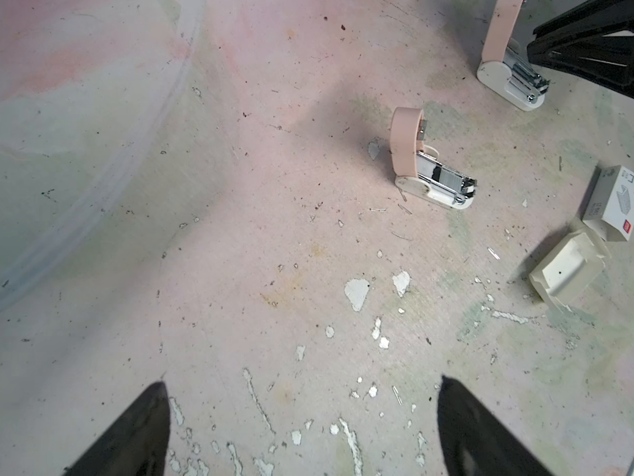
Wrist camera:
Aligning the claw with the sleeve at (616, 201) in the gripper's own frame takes 26 cm right and 5 cm down.
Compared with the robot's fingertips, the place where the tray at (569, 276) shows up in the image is higher.
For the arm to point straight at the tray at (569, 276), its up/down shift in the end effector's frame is 9 cm down.
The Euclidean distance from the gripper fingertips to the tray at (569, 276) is 29 cm.
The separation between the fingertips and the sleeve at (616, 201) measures 33 cm.
